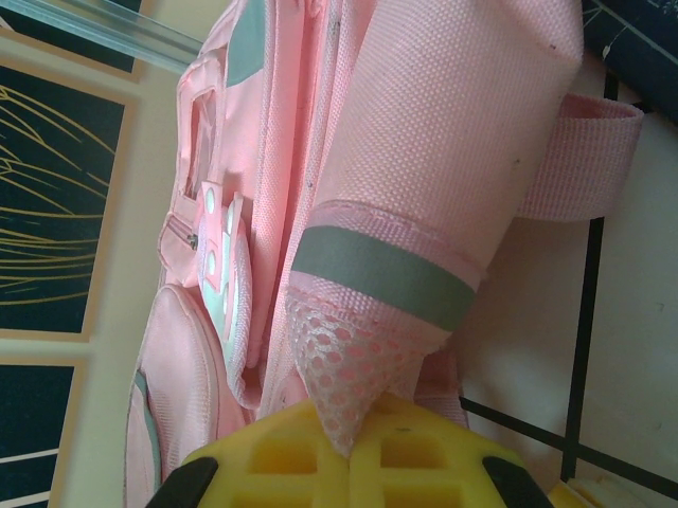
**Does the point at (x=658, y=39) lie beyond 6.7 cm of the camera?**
Yes.

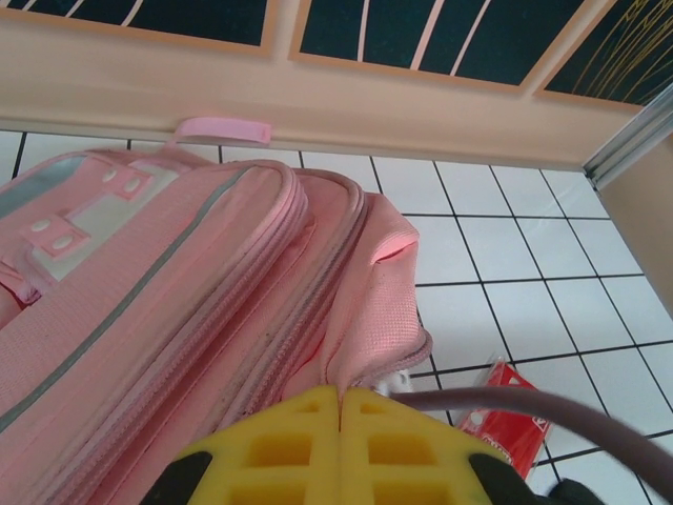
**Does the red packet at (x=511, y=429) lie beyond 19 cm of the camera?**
Yes.

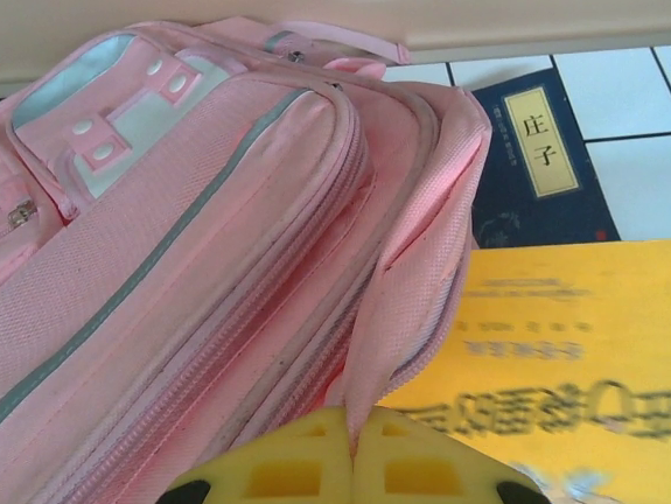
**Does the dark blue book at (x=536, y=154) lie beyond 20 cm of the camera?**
Yes.

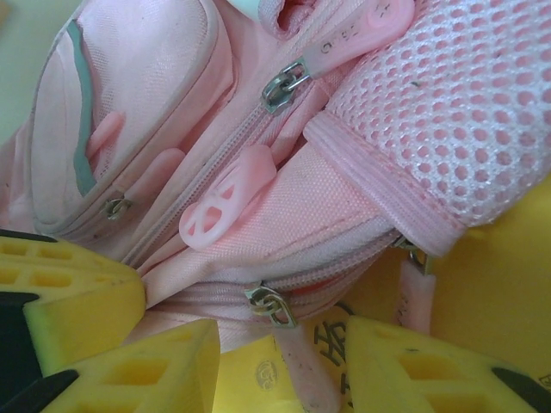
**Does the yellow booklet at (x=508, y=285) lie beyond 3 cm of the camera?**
Yes.

